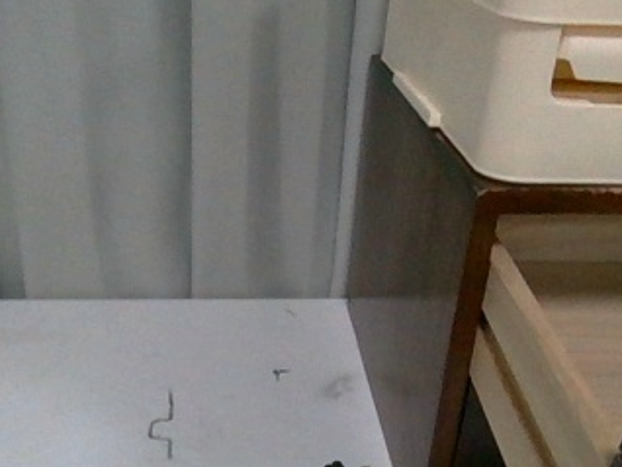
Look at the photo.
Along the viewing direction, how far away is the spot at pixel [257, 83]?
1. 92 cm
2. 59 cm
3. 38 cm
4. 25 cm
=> 2
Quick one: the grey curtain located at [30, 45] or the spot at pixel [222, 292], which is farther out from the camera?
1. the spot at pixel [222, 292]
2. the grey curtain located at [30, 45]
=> 1
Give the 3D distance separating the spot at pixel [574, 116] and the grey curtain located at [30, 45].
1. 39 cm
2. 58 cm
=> 1
